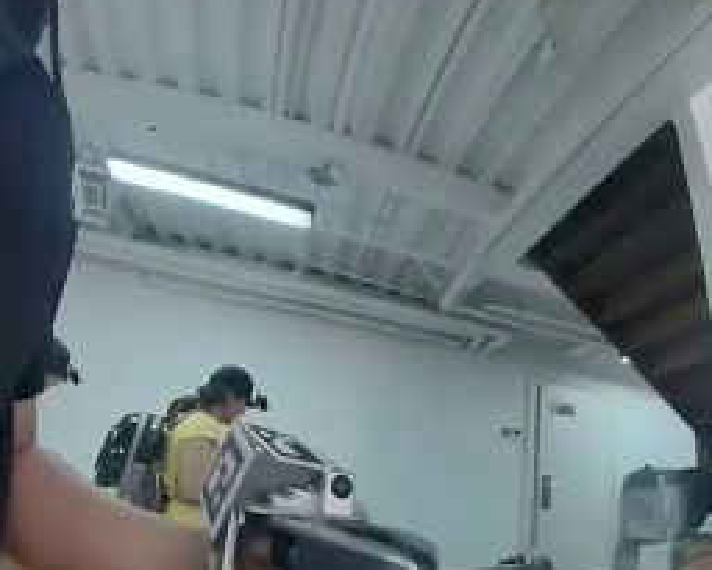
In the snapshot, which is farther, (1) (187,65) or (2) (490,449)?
(2) (490,449)

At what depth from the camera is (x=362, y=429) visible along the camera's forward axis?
10.860 feet

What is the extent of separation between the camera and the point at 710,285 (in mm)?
906

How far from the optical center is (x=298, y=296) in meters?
3.462

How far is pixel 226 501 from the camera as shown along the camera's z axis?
0.875ft

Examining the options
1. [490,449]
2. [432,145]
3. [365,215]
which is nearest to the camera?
[432,145]

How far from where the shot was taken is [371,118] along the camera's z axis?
2117mm

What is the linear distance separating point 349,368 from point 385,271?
0.844 metres

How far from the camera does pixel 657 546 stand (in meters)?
1.171

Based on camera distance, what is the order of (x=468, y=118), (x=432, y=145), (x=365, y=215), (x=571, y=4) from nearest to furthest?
(x=571, y=4) < (x=468, y=118) < (x=432, y=145) < (x=365, y=215)

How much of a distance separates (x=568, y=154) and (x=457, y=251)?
52.39 inches

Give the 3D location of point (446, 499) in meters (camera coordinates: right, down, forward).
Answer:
(0.630, 1.714, 3.088)

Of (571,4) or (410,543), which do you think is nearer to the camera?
(410,543)

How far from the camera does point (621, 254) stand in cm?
201.2

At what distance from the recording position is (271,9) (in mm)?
1732

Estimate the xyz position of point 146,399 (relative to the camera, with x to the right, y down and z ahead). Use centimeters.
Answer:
(-164.1, 79.6, 329.8)

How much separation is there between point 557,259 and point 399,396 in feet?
5.813

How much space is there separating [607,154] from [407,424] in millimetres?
2566

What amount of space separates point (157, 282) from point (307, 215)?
77.43 inches

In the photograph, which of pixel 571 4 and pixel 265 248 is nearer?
pixel 571 4

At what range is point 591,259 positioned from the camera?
7.276 feet

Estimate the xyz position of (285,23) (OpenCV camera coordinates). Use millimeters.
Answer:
(-357, -1079, 1775)

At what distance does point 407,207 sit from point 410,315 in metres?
1.018
